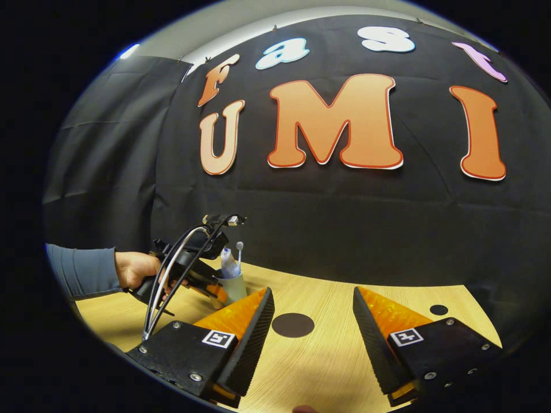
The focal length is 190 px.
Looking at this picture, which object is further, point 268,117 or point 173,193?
point 173,193

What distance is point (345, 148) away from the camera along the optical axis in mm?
407

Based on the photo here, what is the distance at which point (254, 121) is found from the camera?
0.546 m

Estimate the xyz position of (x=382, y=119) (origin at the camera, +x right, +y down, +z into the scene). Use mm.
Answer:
(243, -243, 337)

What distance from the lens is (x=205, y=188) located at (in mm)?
753

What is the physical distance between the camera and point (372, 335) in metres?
0.067

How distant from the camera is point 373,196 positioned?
0.399 meters

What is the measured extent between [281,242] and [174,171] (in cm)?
67.3

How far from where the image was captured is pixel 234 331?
8.1 cm

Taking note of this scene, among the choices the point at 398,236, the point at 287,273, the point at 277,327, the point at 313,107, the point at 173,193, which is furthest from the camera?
the point at 173,193

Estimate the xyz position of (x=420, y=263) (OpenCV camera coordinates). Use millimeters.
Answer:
(380, 176, 354)

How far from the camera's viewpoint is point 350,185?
0.426 metres

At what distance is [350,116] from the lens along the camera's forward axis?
0.377 meters

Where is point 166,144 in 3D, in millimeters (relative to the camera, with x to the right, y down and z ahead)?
(-598, -369, 796)

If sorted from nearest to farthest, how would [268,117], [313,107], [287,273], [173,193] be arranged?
[313,107], [268,117], [287,273], [173,193]

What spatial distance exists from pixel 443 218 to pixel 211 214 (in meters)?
0.819

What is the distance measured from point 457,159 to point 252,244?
0.709 meters

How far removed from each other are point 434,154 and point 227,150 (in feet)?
2.143

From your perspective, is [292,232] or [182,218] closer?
[292,232]

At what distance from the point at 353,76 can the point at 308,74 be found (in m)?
0.143

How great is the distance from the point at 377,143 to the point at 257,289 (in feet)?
1.856

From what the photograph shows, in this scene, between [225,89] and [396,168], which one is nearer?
[396,168]

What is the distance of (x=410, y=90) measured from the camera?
0.271 metres
